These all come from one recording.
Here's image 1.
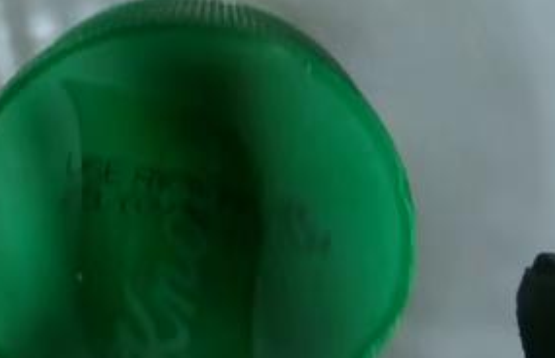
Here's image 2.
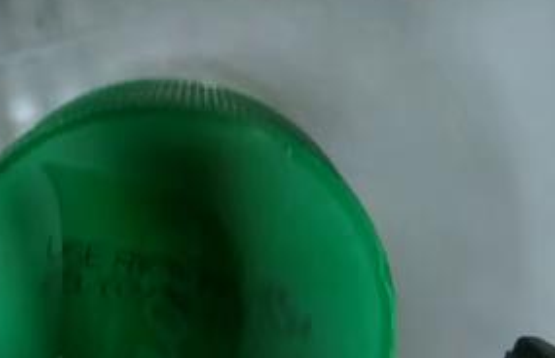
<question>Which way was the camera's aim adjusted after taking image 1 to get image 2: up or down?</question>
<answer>up</answer>
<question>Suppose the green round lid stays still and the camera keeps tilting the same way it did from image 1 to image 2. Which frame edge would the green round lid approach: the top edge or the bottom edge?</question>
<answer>the bottom edge</answer>
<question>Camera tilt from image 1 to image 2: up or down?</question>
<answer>up</answer>
